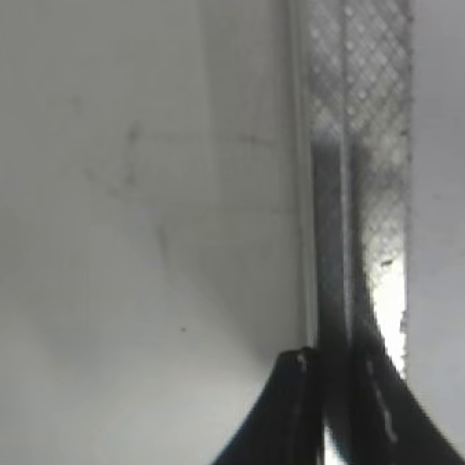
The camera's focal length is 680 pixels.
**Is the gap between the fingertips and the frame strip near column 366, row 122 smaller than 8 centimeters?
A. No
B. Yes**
B

